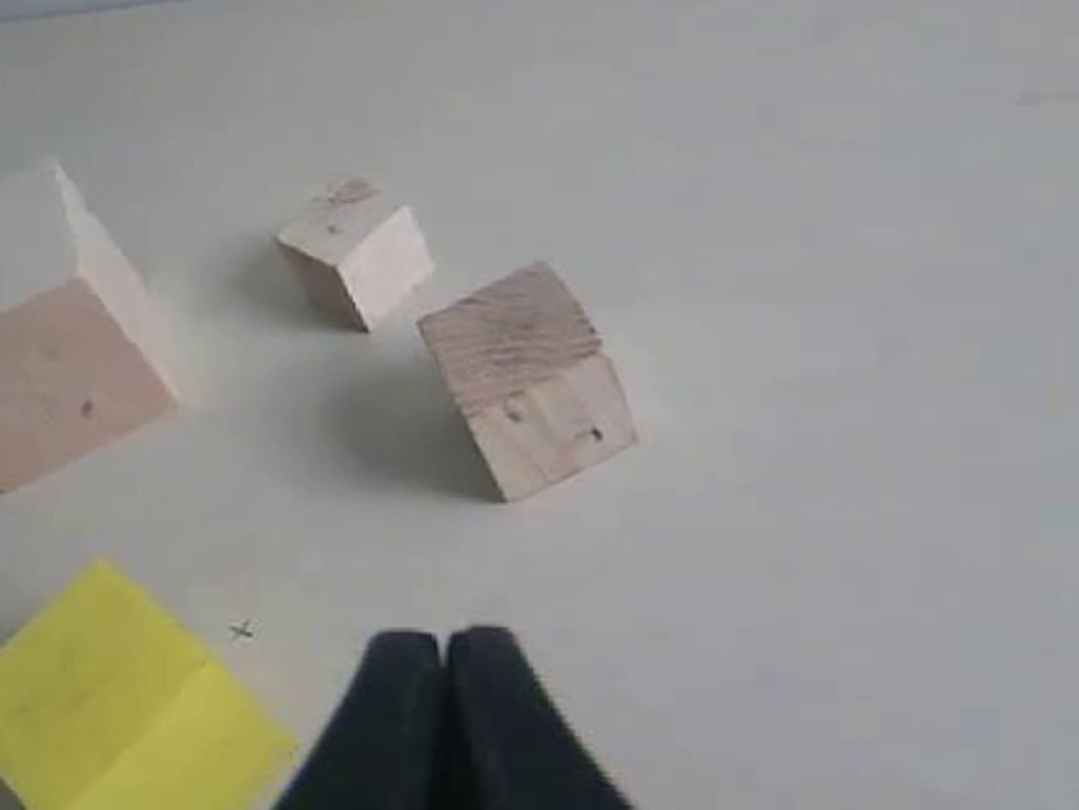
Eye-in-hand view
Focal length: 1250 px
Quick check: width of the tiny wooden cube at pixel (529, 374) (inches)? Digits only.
1.8
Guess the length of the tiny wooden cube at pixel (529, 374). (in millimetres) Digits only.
68
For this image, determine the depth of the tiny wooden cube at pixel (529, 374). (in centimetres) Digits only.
38.3
